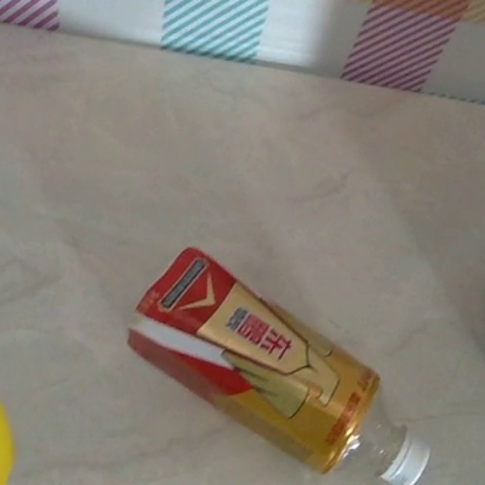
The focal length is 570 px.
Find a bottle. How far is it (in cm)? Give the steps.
Pixel: (233, 347)
Edges: (150, 288), (419, 476)
Size in pixels = √((419 − 150)² + (476 − 288)²) = 328 px
Physical size ≈ 18.0 cm
Distance from the camera = focal length × physical size ÷ size in pixels = 570 × 18.0 ÷ 328 = 31.3 cm
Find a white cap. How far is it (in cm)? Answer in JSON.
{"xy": [409, 462], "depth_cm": 30.8}
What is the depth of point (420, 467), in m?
0.309
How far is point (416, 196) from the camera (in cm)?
48.5
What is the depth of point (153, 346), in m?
0.310
